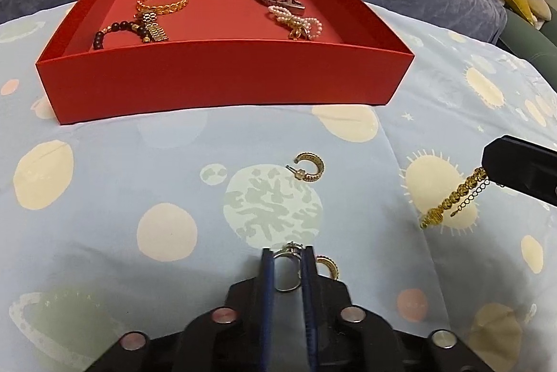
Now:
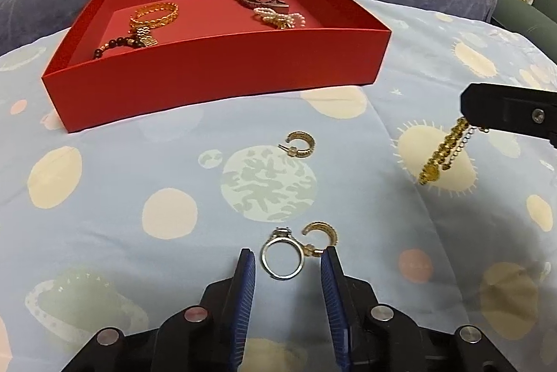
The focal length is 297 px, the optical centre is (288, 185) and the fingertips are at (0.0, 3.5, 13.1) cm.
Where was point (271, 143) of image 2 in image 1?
[278, 163]
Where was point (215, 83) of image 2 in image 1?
[223, 88]
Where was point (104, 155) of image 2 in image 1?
[99, 157]
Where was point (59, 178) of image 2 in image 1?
[48, 177]
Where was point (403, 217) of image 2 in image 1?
[405, 255]
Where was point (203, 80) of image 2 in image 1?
[210, 83]
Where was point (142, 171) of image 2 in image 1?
[139, 180]
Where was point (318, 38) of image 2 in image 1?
[337, 54]
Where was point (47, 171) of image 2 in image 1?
[36, 168]
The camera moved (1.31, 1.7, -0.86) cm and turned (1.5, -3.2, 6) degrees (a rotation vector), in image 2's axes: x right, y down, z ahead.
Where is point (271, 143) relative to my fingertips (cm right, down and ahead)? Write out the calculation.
Same point in image 1: (278, 163)
Lens distortion: small
Without the rotation = (278, 163) rotated by (-1.5, 3.2, -6) degrees = (293, 171)
Disparity in y = 171 - 143 = 28 px
Pixels from centre = 171 - 185 = -14 px
Depth = (focal length * move down - pixels from centre * move ahead) / disparity = (297 * 1.7 - (-14) * (-0.86)) / 28 = (504.9 - 12.04) / 28 = 492.86 / 28 = 17.6 cm
Right of the camera = (x - centre x) * depth / focal length = (271 - 288) * 17.6 / 297 = -1.0 cm
Down from the camera = (y - centre y) * depth / focal length = (143 - 185) * 17.6 / 297 = -2.5 cm
Offset = (right, down, depth) - fingertips = (-1.0, -2.5, 17.6) - (0.0, 3.5, 13.1) = (-1.0, -6.0, 4.5) cm
Between the fingers? no
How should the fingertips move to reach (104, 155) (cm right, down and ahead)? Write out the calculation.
Same point in image 1: (99, 157)
Lens distortion: too large to triangulate
Estimated depth ≈ 15.7 cm
Right of the camera ≈ -11.3 cm
Down from the camera ≈ -1.8 cm
Offset = (right, down, depth) - fingertips = (-11.3, -1.8, 15.7) - (0.0, 3.5, 13.1) = (-11.3, -5.3, 2.6) cm
Between the fingers? no
